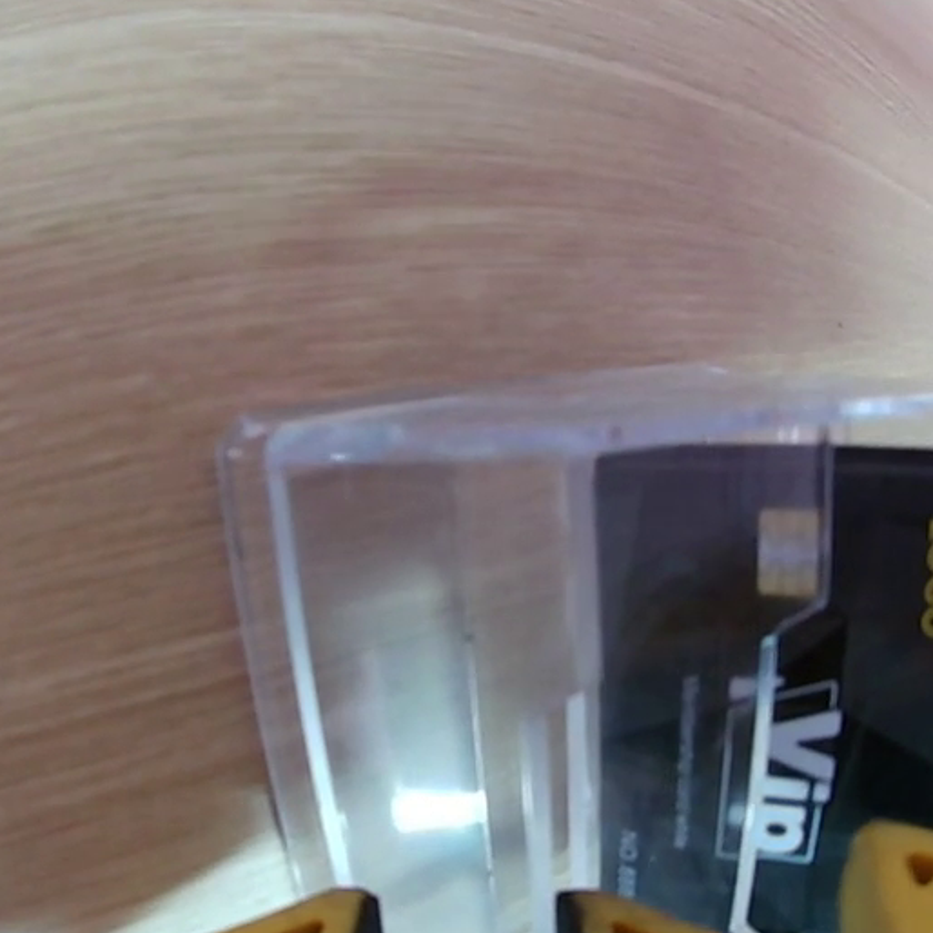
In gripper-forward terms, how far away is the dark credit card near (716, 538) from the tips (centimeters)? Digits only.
2.5
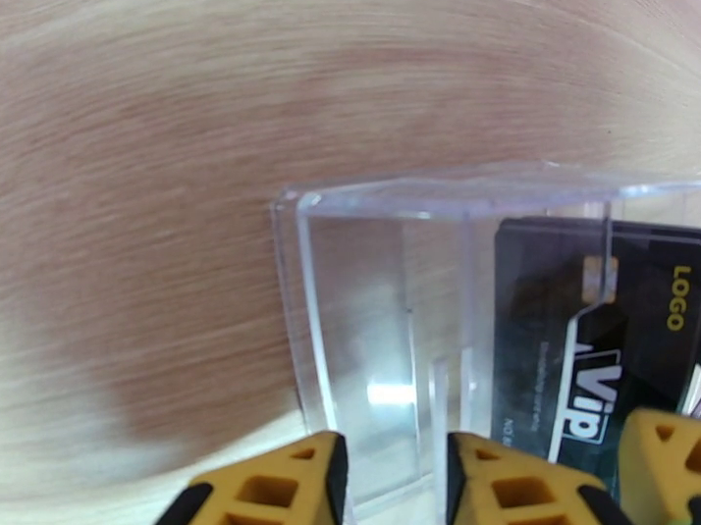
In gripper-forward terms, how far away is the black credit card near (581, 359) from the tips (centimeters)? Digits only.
1.1
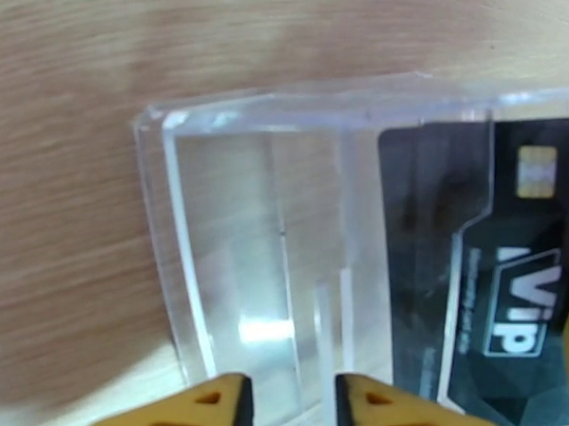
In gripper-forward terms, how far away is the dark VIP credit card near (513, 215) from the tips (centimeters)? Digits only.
1.5
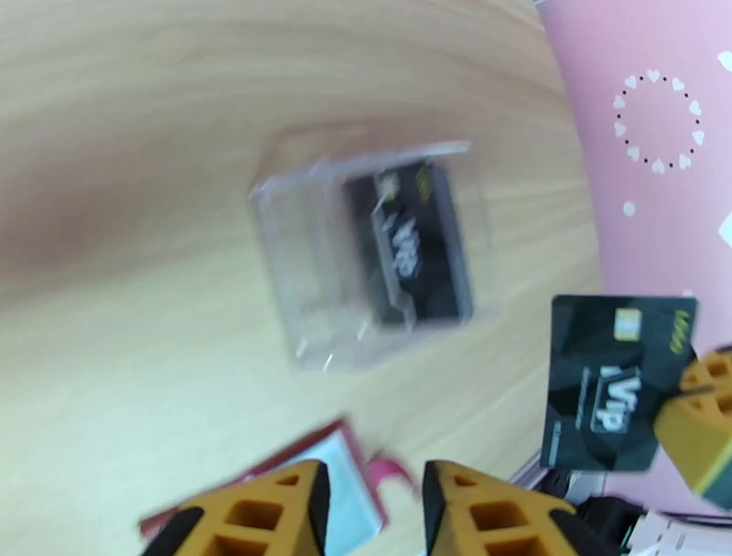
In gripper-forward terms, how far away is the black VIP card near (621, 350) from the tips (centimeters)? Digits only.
2.7
